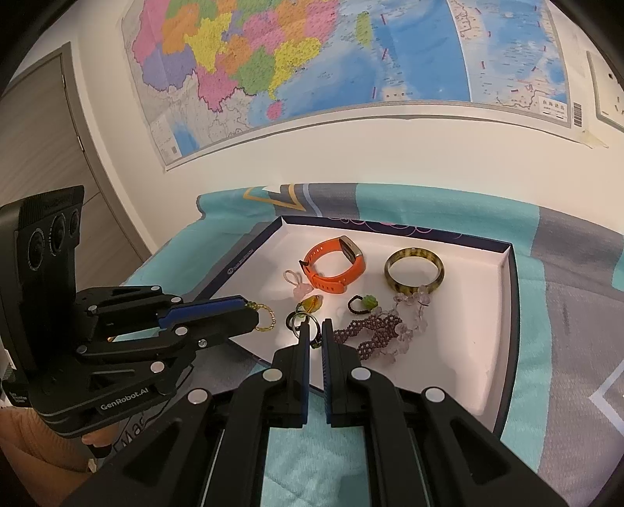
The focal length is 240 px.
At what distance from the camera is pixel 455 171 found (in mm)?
237

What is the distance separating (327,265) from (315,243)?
4.6 centimetres

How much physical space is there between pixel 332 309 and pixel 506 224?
23.4 cm

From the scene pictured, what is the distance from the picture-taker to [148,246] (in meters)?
1.214

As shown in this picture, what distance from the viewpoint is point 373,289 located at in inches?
8.87

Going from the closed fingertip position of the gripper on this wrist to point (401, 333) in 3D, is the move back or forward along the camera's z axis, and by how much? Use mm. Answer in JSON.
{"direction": "forward", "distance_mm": 39}

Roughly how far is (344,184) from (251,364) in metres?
0.268

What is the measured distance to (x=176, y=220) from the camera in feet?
2.607

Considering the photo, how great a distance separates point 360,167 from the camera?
30.9 centimetres

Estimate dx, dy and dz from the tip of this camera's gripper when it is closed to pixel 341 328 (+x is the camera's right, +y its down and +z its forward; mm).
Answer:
(23, 15, 75)

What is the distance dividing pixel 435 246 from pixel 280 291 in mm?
175

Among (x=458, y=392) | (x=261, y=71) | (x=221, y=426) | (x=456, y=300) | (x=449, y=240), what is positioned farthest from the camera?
(x=261, y=71)

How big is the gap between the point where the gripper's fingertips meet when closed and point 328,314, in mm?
91

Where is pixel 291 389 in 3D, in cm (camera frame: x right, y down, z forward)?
(-0.8, 4.2, 7.5)

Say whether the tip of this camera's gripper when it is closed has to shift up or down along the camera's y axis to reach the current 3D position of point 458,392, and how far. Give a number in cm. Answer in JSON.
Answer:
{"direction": "down", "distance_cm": 5.2}

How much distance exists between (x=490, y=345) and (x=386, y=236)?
0.161 metres

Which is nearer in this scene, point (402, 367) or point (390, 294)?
point (402, 367)

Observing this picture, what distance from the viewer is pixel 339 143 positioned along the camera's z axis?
0.987 ft

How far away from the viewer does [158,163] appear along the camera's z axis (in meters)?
0.603

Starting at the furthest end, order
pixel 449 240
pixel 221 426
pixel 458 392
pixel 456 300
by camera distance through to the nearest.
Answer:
1. pixel 449 240
2. pixel 456 300
3. pixel 458 392
4. pixel 221 426

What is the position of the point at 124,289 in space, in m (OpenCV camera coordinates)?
(-0.139, 0.015, 0.134)

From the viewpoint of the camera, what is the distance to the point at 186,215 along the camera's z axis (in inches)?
28.22

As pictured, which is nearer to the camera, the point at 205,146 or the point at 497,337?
the point at 497,337

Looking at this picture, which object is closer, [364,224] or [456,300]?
[456,300]

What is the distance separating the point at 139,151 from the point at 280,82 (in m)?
0.714

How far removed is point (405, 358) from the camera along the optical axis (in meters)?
0.166

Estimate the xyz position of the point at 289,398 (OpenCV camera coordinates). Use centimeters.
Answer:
(-0.8, 4.3, 7.2)
